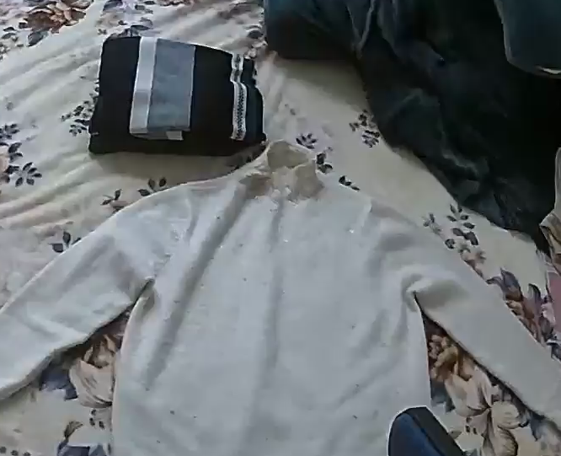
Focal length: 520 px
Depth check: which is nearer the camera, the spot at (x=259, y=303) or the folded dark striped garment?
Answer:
The spot at (x=259, y=303).
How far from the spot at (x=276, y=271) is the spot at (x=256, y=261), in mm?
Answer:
~36 mm.
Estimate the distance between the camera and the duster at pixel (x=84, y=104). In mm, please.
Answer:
I'd need a view that shows the duster, and this one doesn't.
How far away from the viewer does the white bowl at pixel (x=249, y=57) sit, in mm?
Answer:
I can't see the white bowl here.
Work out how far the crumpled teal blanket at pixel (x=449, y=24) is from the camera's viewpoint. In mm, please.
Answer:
~985 mm.
